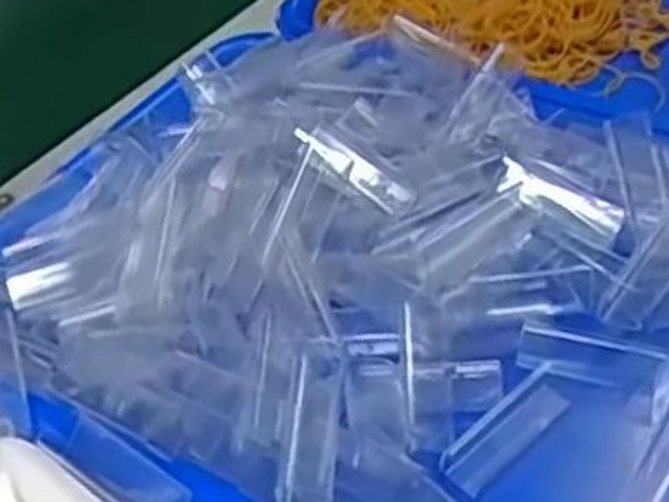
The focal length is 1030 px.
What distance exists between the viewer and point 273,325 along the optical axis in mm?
384

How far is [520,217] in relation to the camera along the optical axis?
0.411m

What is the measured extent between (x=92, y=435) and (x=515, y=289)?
6.32 inches

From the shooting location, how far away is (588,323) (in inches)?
15.08

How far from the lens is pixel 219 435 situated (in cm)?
36.6

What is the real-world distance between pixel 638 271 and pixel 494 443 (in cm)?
9.3

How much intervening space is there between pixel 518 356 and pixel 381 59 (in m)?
0.161

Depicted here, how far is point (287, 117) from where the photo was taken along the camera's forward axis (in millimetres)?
429

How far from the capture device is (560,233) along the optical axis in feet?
1.352

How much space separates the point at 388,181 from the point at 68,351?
14.0 cm

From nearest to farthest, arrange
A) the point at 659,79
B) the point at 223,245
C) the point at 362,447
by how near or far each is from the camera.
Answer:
the point at 362,447 → the point at 223,245 → the point at 659,79

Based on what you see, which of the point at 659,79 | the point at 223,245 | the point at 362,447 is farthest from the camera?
the point at 659,79

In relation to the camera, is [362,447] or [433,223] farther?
[433,223]

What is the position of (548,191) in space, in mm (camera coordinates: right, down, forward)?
(90, -25, 424)

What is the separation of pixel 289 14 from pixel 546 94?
0.156 meters

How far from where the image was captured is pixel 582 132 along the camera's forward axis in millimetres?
432

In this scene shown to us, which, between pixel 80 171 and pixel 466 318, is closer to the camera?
pixel 466 318

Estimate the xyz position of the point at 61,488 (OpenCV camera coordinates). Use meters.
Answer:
(-0.084, 0.075, 0.331)

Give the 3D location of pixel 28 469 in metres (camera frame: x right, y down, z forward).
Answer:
(-0.095, 0.069, 0.334)

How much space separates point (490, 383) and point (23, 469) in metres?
0.162

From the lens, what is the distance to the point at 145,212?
0.415 m

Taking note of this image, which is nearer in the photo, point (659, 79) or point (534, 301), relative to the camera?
point (534, 301)

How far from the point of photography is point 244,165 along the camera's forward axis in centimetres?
41.7
